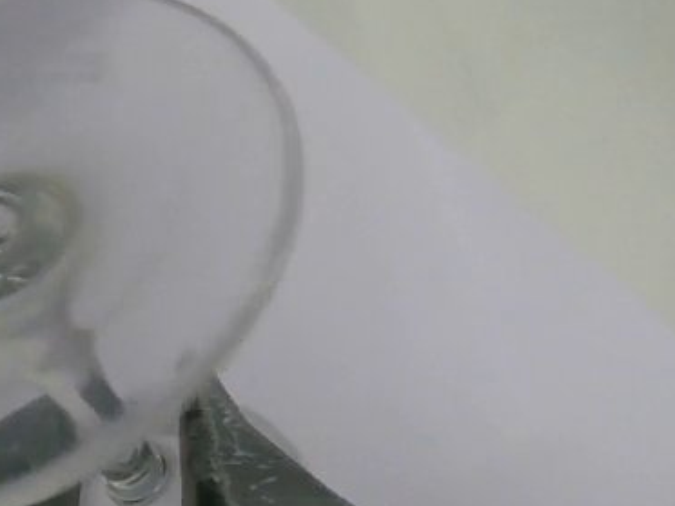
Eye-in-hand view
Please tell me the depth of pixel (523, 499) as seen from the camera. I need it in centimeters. 69.4 centimetres
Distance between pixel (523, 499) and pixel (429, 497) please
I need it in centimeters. 7.8 centimetres
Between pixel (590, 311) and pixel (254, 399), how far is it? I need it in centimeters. 30.9 centimetres
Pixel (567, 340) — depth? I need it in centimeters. 74.2 centimetres
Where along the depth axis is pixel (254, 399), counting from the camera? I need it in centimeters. 68.0 centimetres
